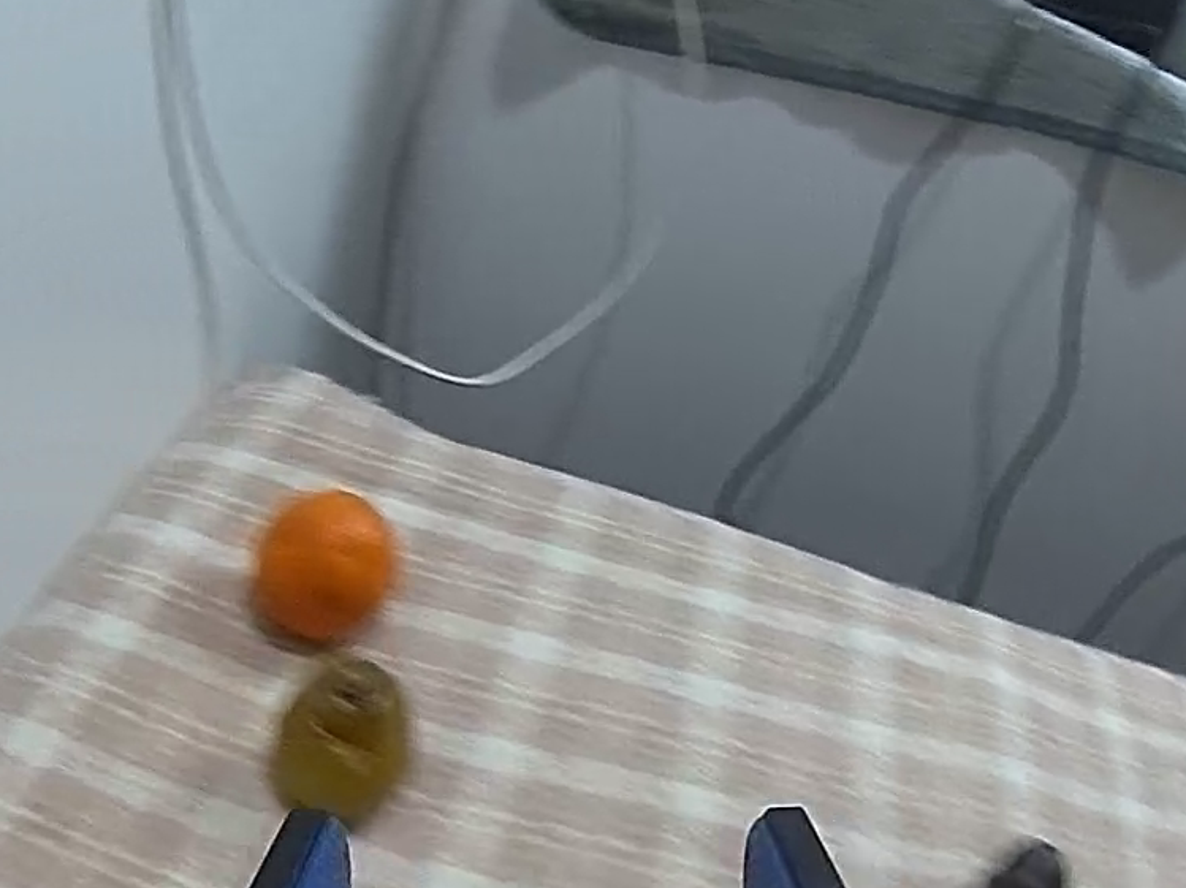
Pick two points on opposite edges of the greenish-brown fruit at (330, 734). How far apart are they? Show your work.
Real size ≈ 2.9 cm
Opposite edges: (278, 718), (410, 759)
Size in the image = √((410 − 278)² + (759 − 718)²) = 138 px
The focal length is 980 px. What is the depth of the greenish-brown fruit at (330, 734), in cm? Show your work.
Distance = focal length × real size / size in the image = 980 × 2.9 / 138 = 20.6 cm
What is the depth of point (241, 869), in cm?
19.2
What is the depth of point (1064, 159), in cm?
37.6
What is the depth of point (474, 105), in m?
0.416
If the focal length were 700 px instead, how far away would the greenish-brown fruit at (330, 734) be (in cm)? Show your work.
Distance = focal length × real size / size in the image = 700 × 2.9 / 138 = 14.7 cm
